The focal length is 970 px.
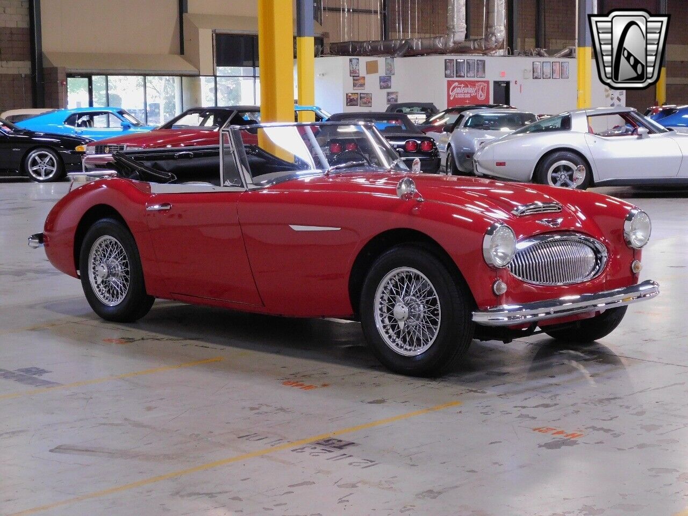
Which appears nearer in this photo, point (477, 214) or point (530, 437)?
point (530, 437)

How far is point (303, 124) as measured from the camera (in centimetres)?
614

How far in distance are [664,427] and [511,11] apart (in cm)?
3815

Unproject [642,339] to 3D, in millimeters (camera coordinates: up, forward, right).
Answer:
(-498, 5953, 1824)

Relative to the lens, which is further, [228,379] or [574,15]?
[574,15]

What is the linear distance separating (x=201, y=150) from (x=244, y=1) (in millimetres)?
28028

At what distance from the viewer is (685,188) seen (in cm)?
1695

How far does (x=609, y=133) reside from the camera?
571 inches

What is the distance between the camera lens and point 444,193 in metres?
5.11

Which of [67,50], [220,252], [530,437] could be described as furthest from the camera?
[67,50]

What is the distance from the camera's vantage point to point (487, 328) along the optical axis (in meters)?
5.05

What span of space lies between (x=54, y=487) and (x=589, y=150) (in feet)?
39.6

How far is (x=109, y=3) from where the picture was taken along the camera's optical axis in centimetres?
3138

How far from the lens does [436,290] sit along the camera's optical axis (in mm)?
4875

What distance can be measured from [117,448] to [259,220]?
1921mm

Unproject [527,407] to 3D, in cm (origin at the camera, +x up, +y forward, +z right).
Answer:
(-70, 453, 86)

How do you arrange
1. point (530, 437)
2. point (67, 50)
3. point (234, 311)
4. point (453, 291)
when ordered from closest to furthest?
point (530, 437) → point (453, 291) → point (234, 311) → point (67, 50)

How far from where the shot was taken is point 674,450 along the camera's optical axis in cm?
388

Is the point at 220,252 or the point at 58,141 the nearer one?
the point at 220,252

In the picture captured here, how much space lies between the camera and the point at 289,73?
13.2 meters

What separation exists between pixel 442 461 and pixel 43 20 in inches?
1155

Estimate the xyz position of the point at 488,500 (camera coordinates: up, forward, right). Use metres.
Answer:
(-0.84, 3.36, 0.50)

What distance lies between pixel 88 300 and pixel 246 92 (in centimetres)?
2833
